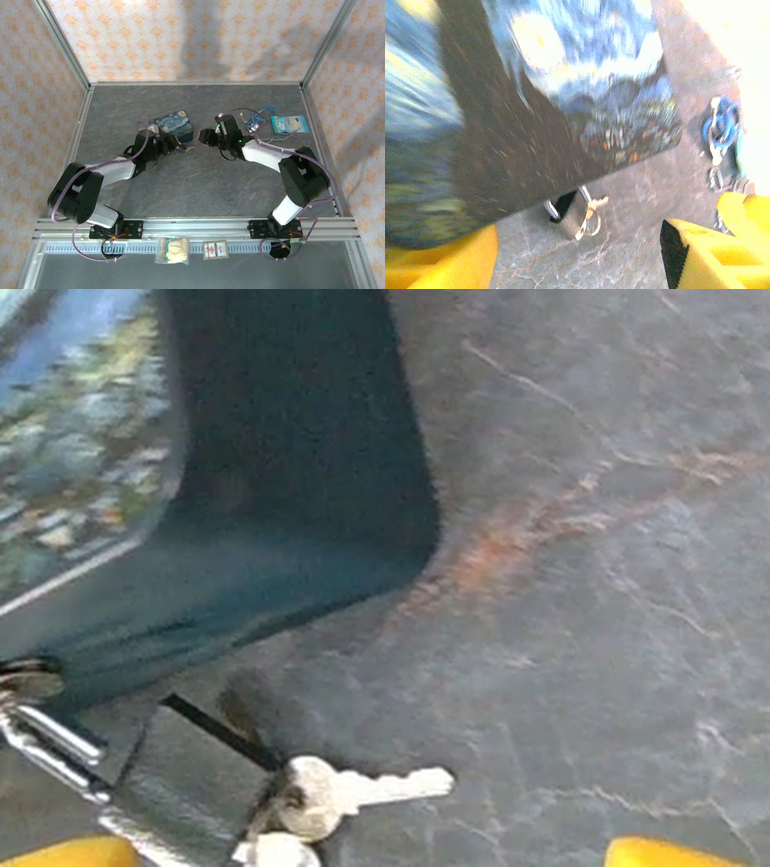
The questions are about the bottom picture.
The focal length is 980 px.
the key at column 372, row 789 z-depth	19.9 cm.
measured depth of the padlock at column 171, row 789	20.4 cm.
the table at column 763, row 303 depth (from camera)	16.5 cm.
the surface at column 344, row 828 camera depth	20.3 cm.
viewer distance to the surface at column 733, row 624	16.3 cm.
